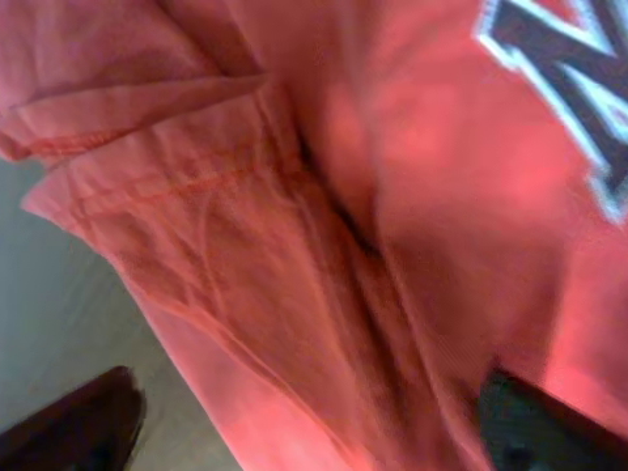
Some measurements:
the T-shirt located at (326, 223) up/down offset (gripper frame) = Up: 24mm
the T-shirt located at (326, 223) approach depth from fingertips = 38mm
